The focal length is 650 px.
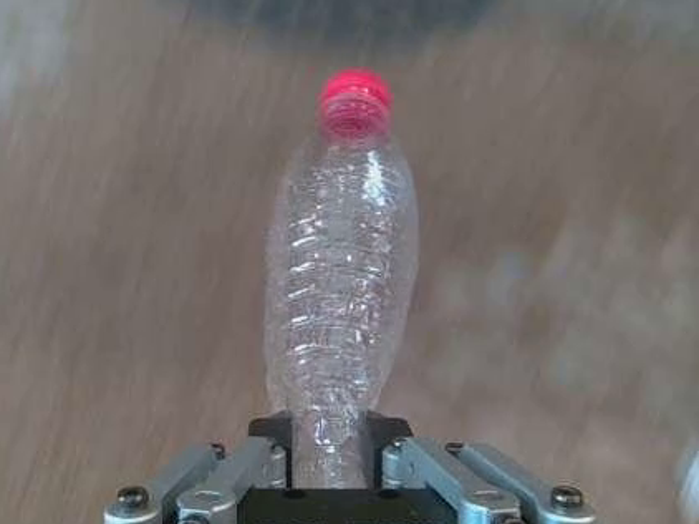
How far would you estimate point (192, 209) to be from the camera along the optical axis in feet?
1.317

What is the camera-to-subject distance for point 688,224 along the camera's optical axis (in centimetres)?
47.2

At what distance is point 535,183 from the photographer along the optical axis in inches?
18.67

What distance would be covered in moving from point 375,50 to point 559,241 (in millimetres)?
233

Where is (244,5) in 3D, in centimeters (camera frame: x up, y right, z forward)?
(22.5, -9.3, 56.9)

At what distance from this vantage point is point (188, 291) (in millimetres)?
361

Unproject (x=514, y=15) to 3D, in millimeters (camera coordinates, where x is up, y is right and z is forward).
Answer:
(233, 154, 632)

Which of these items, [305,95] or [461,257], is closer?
[461,257]

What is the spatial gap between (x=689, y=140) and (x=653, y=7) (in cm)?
21.9

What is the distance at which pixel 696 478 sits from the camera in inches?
13.40

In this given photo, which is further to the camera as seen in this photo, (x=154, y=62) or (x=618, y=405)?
(x=154, y=62)

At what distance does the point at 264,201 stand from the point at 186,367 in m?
0.134

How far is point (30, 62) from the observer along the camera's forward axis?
0.472 meters

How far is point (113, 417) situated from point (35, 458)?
0.129ft

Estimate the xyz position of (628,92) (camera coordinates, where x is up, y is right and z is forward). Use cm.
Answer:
(14.4, 23.6, 57.5)

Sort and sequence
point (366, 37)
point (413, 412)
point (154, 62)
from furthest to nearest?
1. point (366, 37)
2. point (154, 62)
3. point (413, 412)

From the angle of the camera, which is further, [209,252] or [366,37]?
[366,37]

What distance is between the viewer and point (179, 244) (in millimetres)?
381

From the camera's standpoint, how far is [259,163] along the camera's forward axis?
441mm

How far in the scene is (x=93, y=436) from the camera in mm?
296

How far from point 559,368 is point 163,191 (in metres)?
0.261

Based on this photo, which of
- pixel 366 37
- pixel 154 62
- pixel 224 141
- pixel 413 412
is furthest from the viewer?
pixel 366 37

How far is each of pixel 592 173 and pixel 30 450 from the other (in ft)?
1.362
